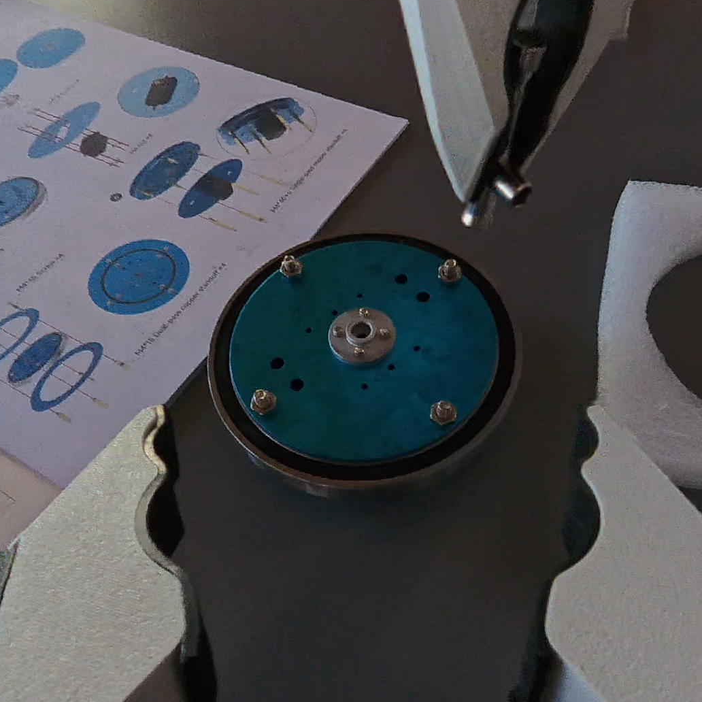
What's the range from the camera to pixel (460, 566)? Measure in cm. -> Pixel (460, 566) sits about 14.8 centimetres away.
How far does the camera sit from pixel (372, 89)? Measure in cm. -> 28.6 centimetres, roughly.
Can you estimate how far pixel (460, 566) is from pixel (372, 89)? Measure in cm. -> I get 22.9 centimetres.
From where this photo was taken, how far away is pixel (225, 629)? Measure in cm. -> Around 14.4 centimetres.
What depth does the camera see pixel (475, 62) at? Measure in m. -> The camera is 0.120 metres from pixel (475, 62).
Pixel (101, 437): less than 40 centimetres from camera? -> Yes
